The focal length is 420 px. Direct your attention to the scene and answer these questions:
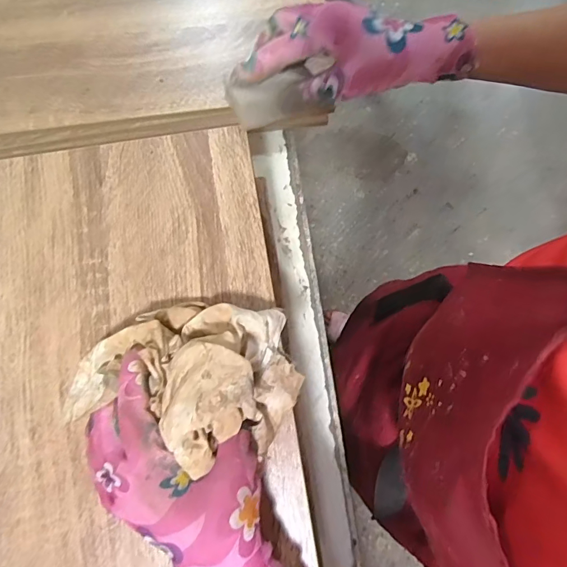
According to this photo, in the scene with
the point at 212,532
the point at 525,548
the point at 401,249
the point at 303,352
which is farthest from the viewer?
the point at 401,249

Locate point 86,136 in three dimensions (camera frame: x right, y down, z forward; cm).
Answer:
(-25.6, -19.4, 54.2)

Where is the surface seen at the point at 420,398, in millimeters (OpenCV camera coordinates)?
(106, 87, 325)

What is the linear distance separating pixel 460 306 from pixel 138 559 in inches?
11.29

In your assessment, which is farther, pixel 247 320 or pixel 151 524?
pixel 247 320

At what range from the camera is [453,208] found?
1.467 m

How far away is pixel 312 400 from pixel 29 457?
11.40 inches

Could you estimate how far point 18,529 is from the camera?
31.4 centimetres

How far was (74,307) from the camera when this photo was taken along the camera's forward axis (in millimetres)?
340

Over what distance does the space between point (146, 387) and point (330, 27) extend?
0.279 meters

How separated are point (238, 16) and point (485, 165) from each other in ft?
4.031

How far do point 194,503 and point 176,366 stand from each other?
78mm

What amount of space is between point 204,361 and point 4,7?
24.02 inches

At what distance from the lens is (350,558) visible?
1.591 ft

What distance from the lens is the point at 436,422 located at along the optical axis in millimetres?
292

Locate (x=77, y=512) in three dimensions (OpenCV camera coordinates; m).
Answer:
(-0.143, 0.158, 0.314)

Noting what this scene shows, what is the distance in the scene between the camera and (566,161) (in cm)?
143.5

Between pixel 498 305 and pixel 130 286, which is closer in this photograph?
pixel 498 305

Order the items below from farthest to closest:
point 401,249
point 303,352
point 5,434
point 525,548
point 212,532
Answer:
point 401,249 → point 303,352 → point 5,434 → point 212,532 → point 525,548

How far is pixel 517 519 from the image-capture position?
223 millimetres

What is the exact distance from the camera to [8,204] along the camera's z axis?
1.163 ft

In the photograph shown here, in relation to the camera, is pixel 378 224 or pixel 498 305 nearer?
pixel 498 305

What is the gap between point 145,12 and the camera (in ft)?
1.815
